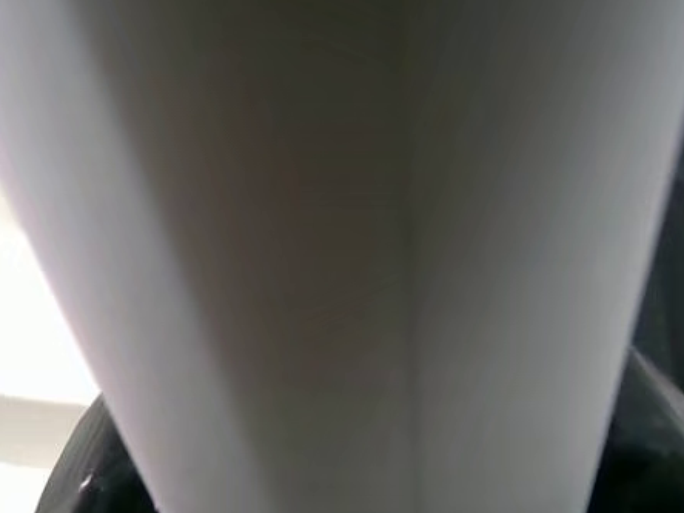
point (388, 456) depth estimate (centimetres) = 6
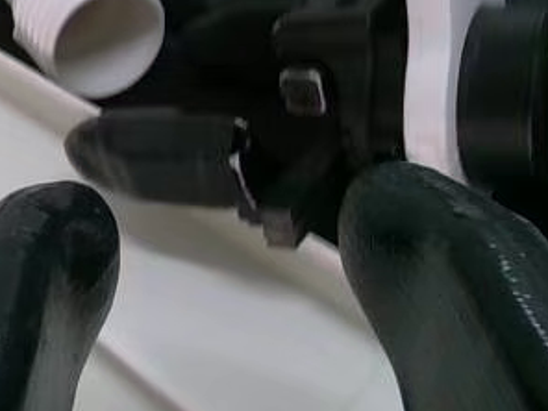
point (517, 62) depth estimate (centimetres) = 16
